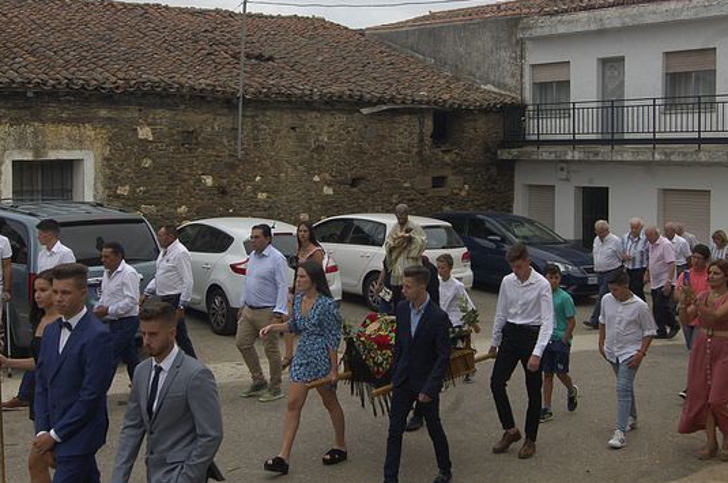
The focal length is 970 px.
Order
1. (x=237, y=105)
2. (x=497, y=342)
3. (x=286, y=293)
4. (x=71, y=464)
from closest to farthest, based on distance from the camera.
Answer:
(x=71, y=464) → (x=497, y=342) → (x=286, y=293) → (x=237, y=105)

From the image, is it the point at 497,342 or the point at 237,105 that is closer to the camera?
the point at 497,342

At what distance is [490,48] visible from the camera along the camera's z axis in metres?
22.4

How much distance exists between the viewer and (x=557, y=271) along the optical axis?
9.05 metres

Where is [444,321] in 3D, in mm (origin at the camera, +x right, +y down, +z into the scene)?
(538, 534, 6489)

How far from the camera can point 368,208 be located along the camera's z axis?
63.7 ft

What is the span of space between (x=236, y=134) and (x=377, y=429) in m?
10.2

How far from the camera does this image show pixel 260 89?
17.7 m

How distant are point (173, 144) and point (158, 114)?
587 mm

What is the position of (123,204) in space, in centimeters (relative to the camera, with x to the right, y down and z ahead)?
(-408, -63, 1644)

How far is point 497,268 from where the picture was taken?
54.5 ft

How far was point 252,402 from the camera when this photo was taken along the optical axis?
362 inches

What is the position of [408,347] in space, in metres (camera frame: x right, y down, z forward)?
(0.30, 0.71, 6.53)

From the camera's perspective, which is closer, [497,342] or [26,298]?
[497,342]

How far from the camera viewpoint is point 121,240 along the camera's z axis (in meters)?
11.0

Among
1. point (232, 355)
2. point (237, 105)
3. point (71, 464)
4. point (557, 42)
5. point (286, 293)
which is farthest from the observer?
point (557, 42)

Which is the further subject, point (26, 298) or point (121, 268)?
point (26, 298)

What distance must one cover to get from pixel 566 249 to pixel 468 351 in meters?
9.33

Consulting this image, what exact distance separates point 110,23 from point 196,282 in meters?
8.27

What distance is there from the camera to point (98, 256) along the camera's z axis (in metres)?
10.7

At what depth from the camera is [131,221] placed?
1130cm

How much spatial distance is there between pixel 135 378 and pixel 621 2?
56.3 feet

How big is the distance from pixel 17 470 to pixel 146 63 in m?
11.5
